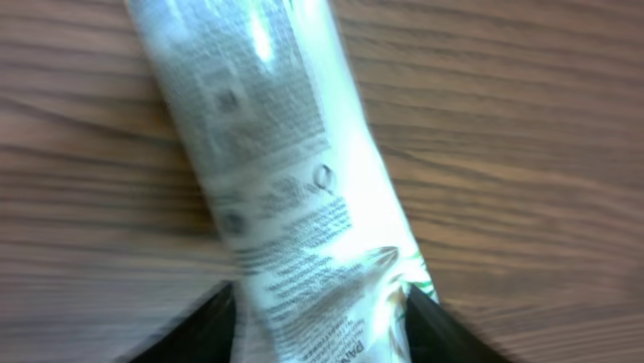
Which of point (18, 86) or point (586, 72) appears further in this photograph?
point (586, 72)

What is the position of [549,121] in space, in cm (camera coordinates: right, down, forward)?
(11.4, -2.9, 15.9)

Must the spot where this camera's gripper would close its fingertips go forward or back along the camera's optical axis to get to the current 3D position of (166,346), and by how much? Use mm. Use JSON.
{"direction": "back", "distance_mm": 35}

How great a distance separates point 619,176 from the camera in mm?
178

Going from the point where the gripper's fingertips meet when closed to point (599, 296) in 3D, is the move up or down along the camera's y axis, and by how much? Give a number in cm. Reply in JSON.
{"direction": "down", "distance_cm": 3.3}

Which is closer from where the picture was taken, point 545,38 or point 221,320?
point 221,320

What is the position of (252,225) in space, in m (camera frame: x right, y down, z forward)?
(-0.017, 0.012, 0.085)

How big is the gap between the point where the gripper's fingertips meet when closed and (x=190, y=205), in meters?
0.059

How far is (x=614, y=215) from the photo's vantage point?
0.182 m

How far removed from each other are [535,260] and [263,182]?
0.162 metres

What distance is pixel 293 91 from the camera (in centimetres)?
8.0

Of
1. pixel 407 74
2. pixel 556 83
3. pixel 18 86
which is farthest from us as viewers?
pixel 556 83

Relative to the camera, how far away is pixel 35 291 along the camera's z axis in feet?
0.360

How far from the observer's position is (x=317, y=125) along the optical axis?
0.084 metres

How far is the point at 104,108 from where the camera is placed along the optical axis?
0.107 metres

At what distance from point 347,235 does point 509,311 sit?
5.12 inches

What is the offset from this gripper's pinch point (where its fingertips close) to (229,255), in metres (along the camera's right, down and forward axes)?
(-0.034, -0.006, 0.031)

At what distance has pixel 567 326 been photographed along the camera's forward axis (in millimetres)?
185

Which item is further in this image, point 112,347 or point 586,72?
point 586,72

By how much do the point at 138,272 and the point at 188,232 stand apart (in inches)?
0.89

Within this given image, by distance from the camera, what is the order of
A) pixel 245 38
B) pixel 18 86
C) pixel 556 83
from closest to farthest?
pixel 245 38 → pixel 18 86 → pixel 556 83

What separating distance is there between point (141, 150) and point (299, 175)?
63mm

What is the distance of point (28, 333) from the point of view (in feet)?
0.365

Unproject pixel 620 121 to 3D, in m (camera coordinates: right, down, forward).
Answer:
(0.160, -0.031, 0.172)

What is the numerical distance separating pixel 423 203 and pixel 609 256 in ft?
0.432

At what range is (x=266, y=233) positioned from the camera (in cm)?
8.5

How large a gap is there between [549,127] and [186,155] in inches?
6.61
